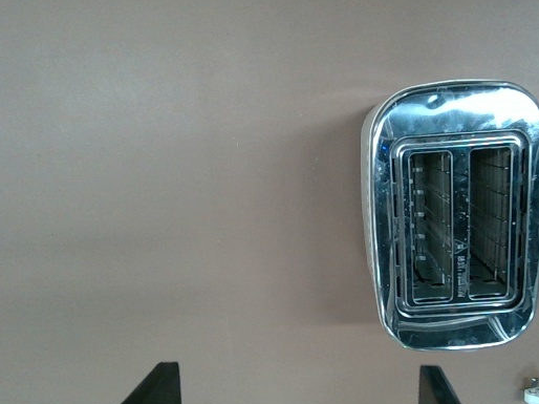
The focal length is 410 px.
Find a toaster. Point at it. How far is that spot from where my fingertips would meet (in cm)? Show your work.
Where the fingertips would meet: pixel (303, 374), depth ≈ 16.4 cm
Toaster: pixel (458, 240), depth ≈ 36.6 cm
Forward = object depth - fingertip depth = 36.6 - 16.4 = 20.2 cm
Right of the fingertips ≈ 12.7 cm
Down from the fingertips ≈ -4.7 cm
Distance = √(forward² + right² + down²) = √(20.2² + 12.7² + (-4.7)²) = 24.3 cm
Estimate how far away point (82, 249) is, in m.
0.563
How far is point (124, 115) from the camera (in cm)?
52.0
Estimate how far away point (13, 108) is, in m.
0.520
